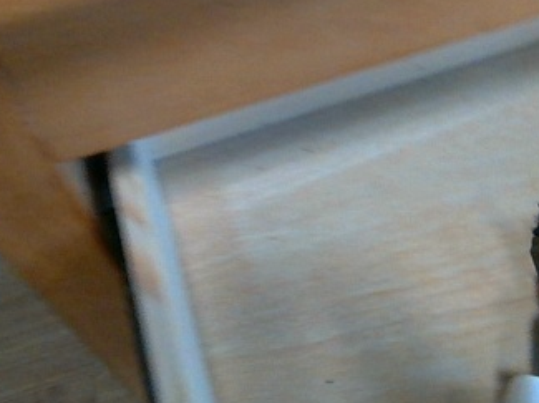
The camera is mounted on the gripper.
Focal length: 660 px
Prompt: Forward gap along the gripper's axis between gripper tips and the drawer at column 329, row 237?
A) 16.4 centimeters
B) 8.6 centimeters
Response: A

Prompt: lateral offset of the drawer from the end effector's fingertips.
A) right: 5.9 centimeters
B) left: 5.9 centimeters
Response: A

